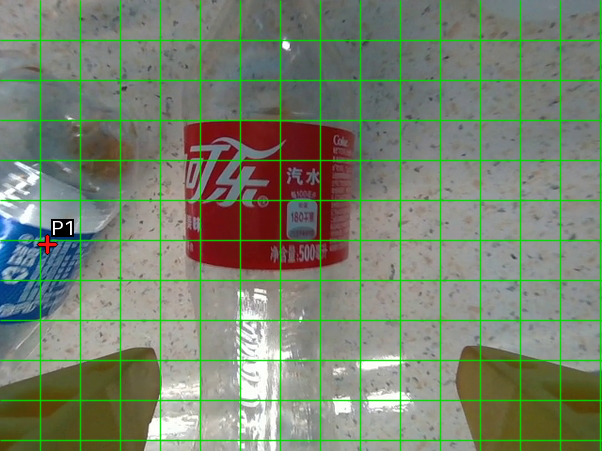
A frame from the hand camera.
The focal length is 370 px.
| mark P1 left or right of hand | Left |
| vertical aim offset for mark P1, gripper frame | Up 1 centimetre |
